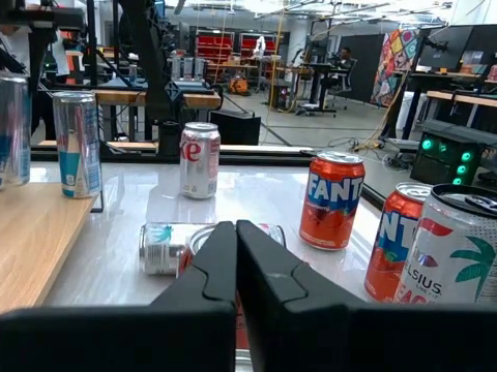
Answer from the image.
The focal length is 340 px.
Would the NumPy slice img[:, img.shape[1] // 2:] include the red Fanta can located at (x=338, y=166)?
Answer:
Yes.
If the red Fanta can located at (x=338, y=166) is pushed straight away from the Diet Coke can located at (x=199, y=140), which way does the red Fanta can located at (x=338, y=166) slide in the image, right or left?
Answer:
Right.
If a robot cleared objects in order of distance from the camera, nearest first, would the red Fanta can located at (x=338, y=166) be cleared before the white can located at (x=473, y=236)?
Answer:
No.
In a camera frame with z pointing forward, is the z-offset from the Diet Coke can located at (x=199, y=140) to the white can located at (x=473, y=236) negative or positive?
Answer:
Negative.
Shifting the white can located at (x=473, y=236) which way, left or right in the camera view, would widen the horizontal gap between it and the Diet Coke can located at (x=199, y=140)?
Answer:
Right.
